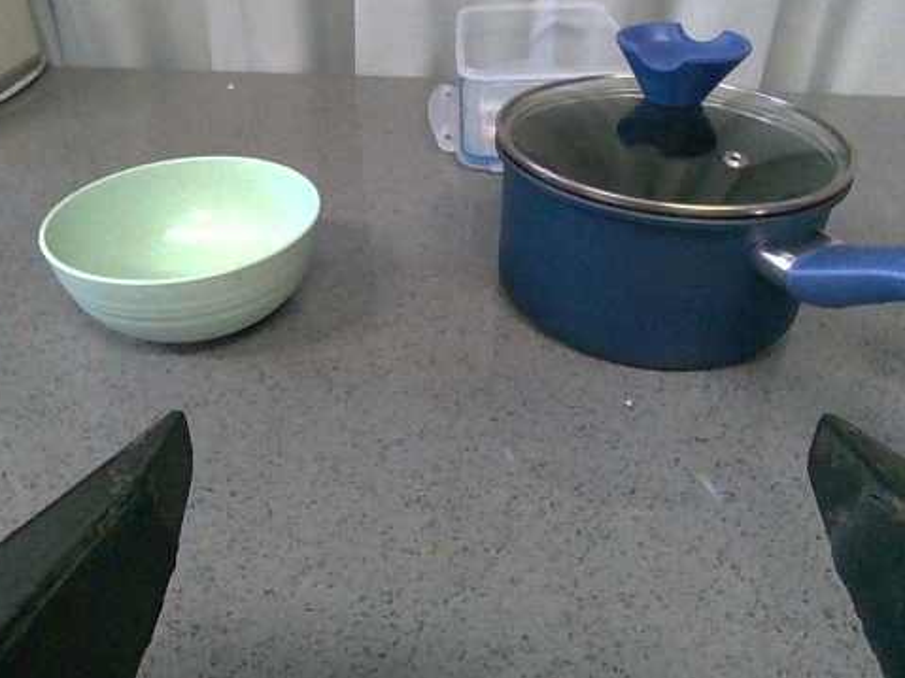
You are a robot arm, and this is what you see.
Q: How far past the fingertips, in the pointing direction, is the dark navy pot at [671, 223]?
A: The axial distance from the jaws to the dark navy pot at [671, 223] is 0.196 m.
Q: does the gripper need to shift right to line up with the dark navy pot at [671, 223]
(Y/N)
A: Y
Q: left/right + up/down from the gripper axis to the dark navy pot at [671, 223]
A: In the end effector's frame, pointing the fingers straight at the dark navy pot at [671, 223] calls for a shift of 0.091 m right and 0.068 m down.
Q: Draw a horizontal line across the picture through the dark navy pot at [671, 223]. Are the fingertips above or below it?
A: The fingertips appear below the dark navy pot at [671, 223] in the picture.
